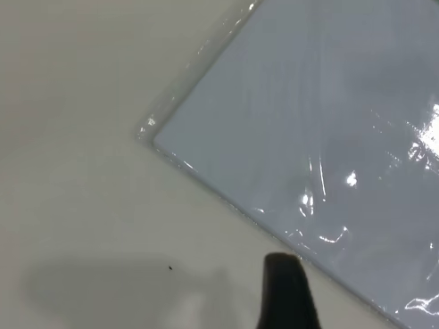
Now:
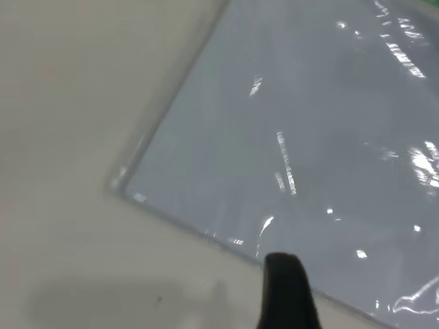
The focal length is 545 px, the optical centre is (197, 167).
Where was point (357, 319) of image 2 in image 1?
[368, 311]
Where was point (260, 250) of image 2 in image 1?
[281, 225]
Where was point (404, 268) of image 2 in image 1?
[425, 268]
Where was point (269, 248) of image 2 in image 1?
[290, 225]
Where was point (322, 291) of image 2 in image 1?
[337, 276]
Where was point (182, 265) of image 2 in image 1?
[198, 227]
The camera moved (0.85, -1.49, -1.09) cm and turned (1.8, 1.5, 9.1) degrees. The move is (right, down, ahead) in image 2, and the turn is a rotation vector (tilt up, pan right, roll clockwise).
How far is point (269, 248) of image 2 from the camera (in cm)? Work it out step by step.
Match in image 1: (290, 225)
Lens distortion: small
Corrected for the turn = (290, 225) rotated by (-1.8, -1.5, -9.1) degrees = (285, 228)
Parallax in y = 228 - 248 = -20 px
Pixels from centre = 228 - 167 = 61 px
Depth = (focal length * move down - pixels from centre * move ahead) / parallax = (545 * (-1.49) - 61 * (-1.09)) / (-20) = (-812.05 - (-66.49)) / (-20) = -745.56 / (-20) = 37.3 cm
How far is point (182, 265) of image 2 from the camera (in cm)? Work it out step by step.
Match in image 1: (198, 227)
Lens distortion: small
Corrected for the turn = (198, 227) rotated by (-1.8, -1.5, -9.1) degrees = (195, 245)
Parallax in y = 245 - 265 = -20 px
Pixels from centre = 245 - 167 = 78 px
Depth = (focal length * move down - pixels from centre * move ahead) / parallax = (545 * (-1.49) - 78 * (-1.09)) / (-20) = (-812.05 - (-85.02)) / (-20) = -727.03 / (-20) = 36.4 cm
